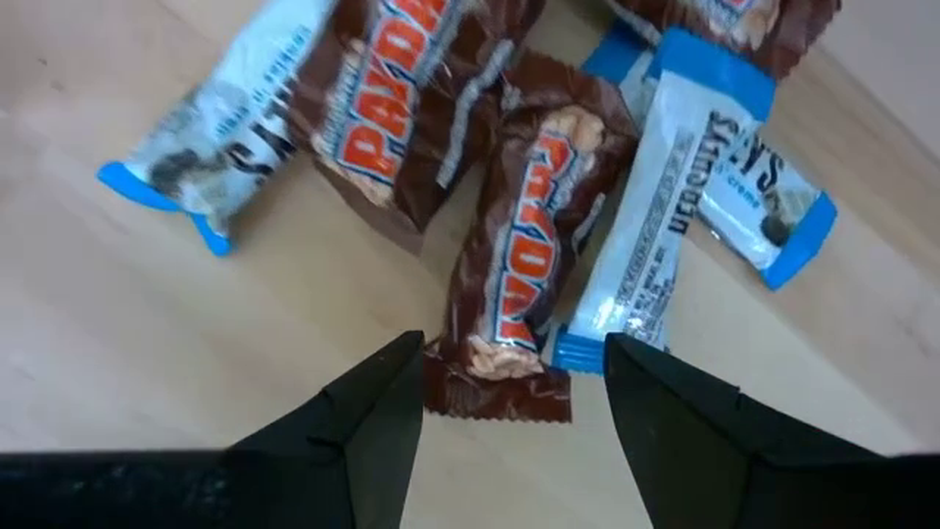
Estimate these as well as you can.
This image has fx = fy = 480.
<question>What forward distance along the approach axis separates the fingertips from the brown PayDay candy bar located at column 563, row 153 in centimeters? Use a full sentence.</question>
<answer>For the fingertips to be even with the brown PayDay candy bar located at column 563, row 153, the arm must advance 2.7 cm.</answer>
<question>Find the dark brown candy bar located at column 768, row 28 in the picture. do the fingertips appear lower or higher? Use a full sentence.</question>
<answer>In the picture, the fingertips appear lower than the dark brown candy bar located at column 768, row 28.</answer>
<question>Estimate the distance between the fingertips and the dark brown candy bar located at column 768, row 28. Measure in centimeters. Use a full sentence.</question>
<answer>The gap between the jaw tips and the dark brown candy bar located at column 768, row 28 is about 10.2 cm.</answer>
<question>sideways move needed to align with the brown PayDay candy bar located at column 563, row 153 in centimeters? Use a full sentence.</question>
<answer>I need to move sideways to line up with the brown PayDay candy bar located at column 563, row 153, and the move is 1.2 cm to the right.</answer>
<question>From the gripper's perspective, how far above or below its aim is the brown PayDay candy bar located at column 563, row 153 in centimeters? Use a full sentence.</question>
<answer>The vertical component of the brown PayDay candy bar located at column 563, row 153's offset from the gripper axis, in the wrist image, is 4.2 cm up.</answer>
